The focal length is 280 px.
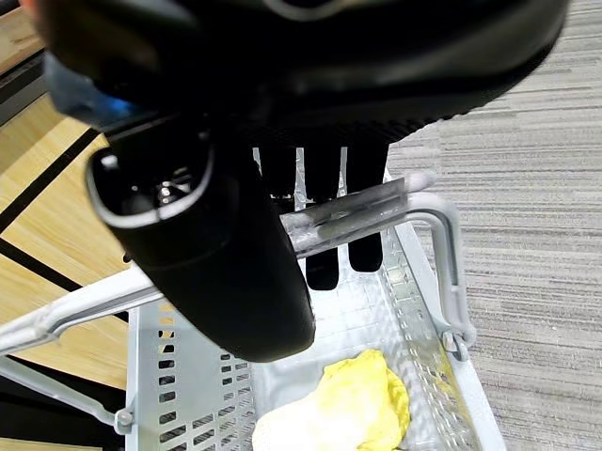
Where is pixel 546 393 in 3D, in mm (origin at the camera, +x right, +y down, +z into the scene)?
(406, 261, 460)

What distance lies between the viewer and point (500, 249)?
2.101ft

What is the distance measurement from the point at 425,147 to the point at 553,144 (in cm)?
33.1

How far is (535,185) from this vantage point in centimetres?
72.1

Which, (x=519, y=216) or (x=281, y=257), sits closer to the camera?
(x=281, y=257)

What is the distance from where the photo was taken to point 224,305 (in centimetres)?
7.7

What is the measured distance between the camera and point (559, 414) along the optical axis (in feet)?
1.438

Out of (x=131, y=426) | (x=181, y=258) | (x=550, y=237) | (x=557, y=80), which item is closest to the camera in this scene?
(x=181, y=258)

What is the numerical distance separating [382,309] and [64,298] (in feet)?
1.188

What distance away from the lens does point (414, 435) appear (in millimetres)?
318

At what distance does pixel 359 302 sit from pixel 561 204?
1.989 feet

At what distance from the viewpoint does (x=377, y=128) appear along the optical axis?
7.0cm

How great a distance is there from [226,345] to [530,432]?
583 mm

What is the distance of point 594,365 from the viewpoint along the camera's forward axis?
461 millimetres

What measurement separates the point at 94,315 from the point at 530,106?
1231mm

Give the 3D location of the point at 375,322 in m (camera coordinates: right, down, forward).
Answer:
(0.107, 0.125, 0.400)

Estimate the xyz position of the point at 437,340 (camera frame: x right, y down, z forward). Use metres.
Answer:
(0.091, 0.070, 0.186)

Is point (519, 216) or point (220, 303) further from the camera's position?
point (519, 216)

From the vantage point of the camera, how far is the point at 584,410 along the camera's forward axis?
431 millimetres

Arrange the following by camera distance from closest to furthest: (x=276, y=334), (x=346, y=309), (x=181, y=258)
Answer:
(x=181, y=258) < (x=276, y=334) < (x=346, y=309)

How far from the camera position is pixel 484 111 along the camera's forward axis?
3.155 ft

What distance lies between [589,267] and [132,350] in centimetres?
79.3

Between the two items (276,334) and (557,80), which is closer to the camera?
(276,334)
